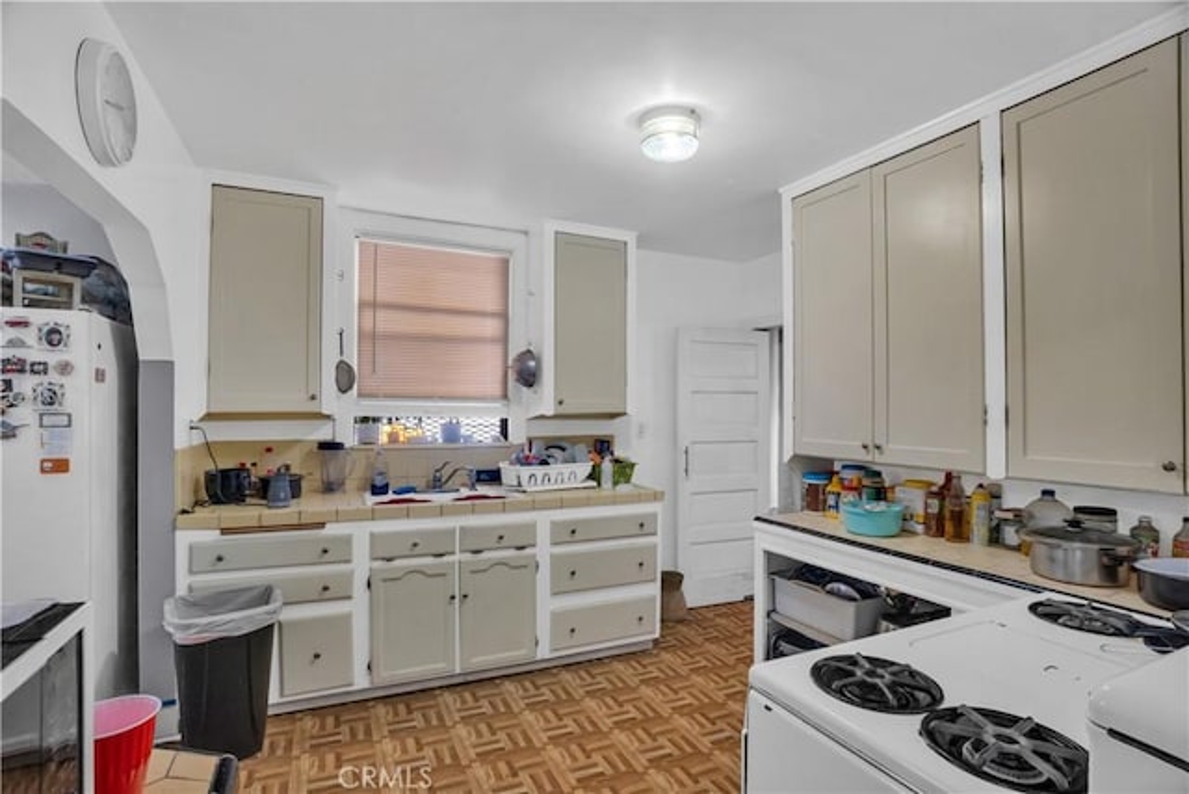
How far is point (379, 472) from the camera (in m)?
3.332
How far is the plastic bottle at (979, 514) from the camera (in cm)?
227.5
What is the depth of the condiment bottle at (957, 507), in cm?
237.1
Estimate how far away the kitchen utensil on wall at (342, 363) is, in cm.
329.9
